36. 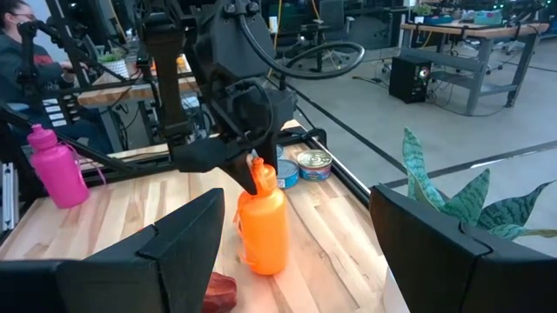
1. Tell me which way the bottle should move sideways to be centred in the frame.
Right
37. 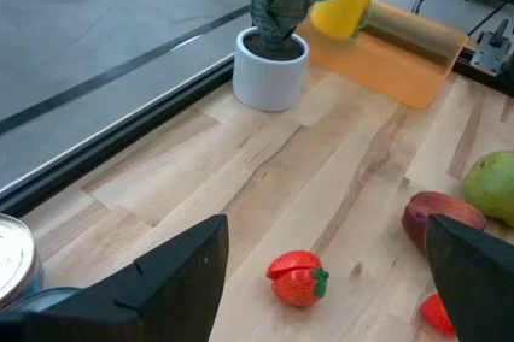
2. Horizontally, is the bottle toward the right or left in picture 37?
Right
